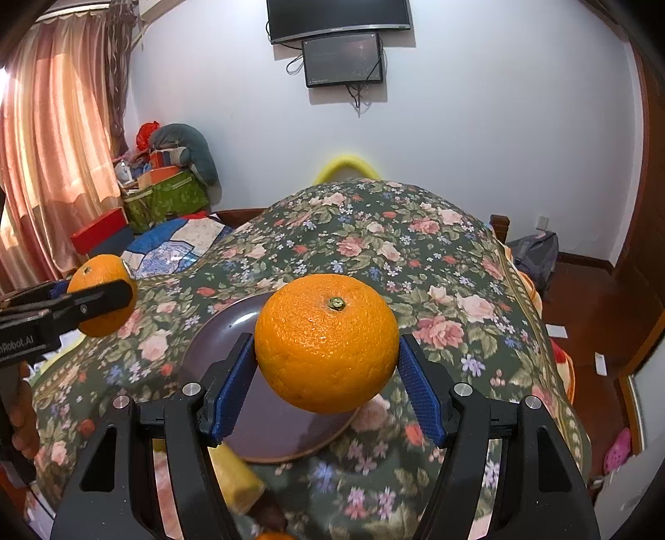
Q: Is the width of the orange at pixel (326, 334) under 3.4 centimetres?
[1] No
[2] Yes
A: 1
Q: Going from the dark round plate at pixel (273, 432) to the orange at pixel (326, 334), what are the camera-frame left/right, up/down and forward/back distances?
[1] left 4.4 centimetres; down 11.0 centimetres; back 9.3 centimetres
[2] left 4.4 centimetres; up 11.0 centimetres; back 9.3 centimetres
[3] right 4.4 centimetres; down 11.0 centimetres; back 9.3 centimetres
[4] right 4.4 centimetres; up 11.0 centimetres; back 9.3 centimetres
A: 4
